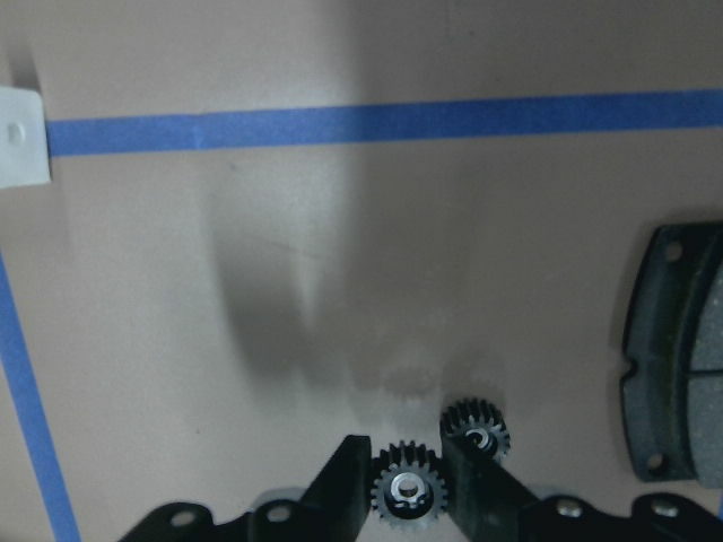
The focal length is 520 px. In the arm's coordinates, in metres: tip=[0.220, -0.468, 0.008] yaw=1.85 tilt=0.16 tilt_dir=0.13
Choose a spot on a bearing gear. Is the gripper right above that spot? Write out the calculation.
Bearing gear: at (476, 418)
Going straight down, the gripper lands at: (405, 460)
Offset right in the image ≈ 0.022 m
Offset up in the image ≈ 0.009 m
Image right, in the arm's axes = (cos(yaw), sin(yaw)) = (cos(1.85), sin(1.85)) = (-0.276, 0.961)
Image up, in the arm's axes = (-sin(yaw), cos(yaw)) = (-0.961, -0.276)
Move = offset right × image right + offset up × image up = 0.022 × (-0.276, 0.961) + 0.009 × (-0.961, -0.276) = (-0.015, 0.019) m
Target = tip + move = (0.220, -0.468) + (-0.015, 0.019) = (0.205, -0.449) m
Distance to move = √((-0.015)² + 0.019²) = 0.024 m
Lined up (within 0.02 m)? 0.024 ≥ 0.02, so no
